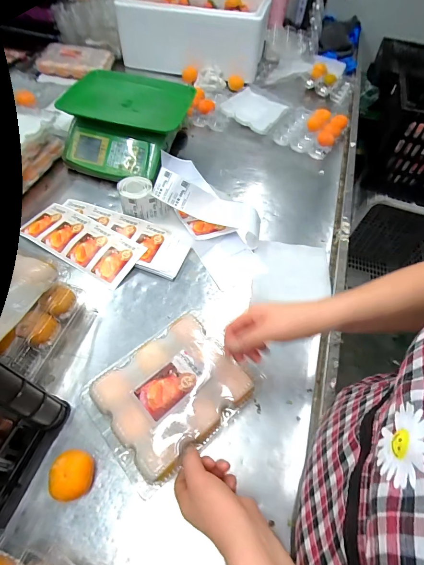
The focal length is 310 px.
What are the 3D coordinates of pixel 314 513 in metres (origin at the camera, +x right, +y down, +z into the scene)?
(0.103, 0.231, 0.306)

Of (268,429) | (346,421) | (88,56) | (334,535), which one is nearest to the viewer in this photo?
(334,535)

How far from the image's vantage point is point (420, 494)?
161 mm

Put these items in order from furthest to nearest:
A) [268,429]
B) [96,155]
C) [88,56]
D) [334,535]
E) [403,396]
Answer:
1. [88,56]
2. [96,155]
3. [268,429]
4. [334,535]
5. [403,396]

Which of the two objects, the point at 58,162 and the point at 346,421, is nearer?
the point at 346,421

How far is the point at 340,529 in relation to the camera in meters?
0.258

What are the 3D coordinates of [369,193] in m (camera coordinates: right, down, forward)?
(0.601, -0.340, 1.169)

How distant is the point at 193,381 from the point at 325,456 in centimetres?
18.7

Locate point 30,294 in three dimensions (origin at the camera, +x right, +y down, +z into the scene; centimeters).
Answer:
(-25.7, 1.7, 43.4)

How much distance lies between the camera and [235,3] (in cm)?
113.2

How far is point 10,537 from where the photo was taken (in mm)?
371

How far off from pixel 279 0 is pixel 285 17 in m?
0.142

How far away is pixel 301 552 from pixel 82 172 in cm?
79.7

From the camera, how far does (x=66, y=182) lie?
768mm

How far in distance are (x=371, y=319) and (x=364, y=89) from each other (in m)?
1.236

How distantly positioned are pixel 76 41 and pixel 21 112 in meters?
0.580

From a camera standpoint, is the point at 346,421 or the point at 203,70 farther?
the point at 203,70

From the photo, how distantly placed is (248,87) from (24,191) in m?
0.763

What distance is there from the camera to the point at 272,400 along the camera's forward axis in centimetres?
47.8

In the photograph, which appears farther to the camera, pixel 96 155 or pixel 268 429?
pixel 96 155

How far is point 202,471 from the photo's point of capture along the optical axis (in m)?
0.354

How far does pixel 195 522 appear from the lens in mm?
336

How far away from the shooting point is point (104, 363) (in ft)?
1.616
